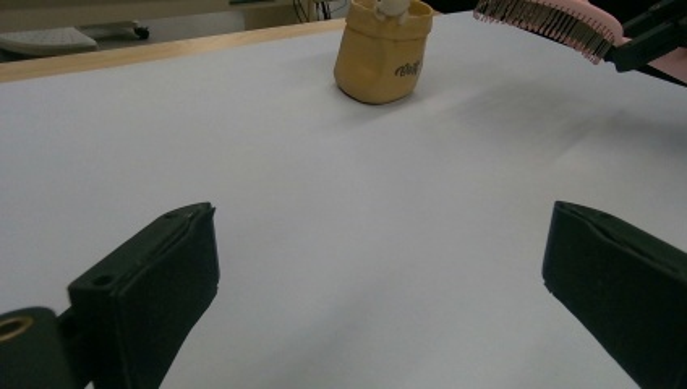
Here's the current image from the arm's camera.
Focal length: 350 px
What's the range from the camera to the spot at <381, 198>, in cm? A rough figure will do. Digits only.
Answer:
23
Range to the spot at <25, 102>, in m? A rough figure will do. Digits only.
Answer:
0.27
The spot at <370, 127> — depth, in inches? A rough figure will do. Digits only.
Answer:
12
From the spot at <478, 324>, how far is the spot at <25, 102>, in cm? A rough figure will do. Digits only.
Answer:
35
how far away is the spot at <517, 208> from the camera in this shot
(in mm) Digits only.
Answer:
243
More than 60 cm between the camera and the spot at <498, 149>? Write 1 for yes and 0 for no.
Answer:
0
